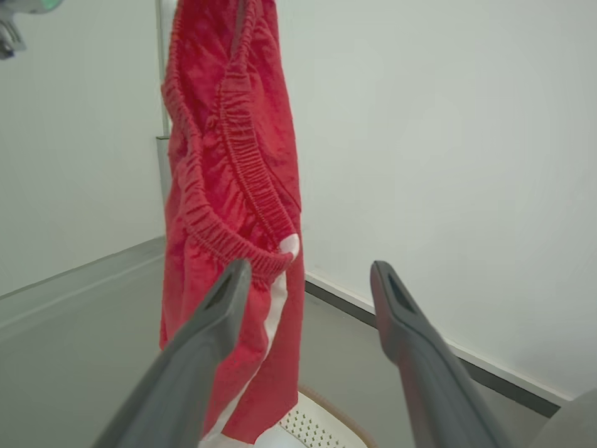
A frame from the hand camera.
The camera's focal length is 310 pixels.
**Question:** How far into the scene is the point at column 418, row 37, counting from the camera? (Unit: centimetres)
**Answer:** 55.8 cm

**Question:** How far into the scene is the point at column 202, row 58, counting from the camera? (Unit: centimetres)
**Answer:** 15.5 cm

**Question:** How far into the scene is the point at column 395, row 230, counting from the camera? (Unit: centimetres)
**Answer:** 69.5 cm

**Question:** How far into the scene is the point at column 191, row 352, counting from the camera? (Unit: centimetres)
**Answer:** 7.1 cm

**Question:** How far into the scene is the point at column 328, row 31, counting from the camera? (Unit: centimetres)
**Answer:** 65.5 cm

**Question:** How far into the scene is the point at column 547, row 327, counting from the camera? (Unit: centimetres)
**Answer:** 55.5 cm

